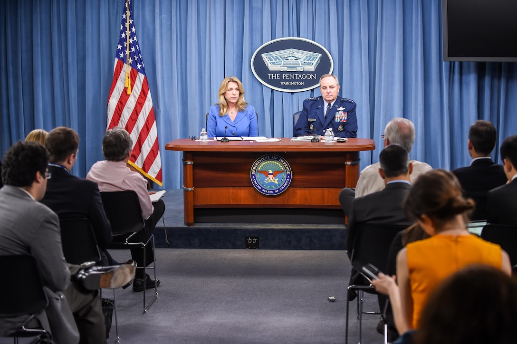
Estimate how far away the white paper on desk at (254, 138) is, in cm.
497.7
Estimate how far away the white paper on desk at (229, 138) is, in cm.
496.5
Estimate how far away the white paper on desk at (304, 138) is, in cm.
491.4
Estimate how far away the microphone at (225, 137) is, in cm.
476.6
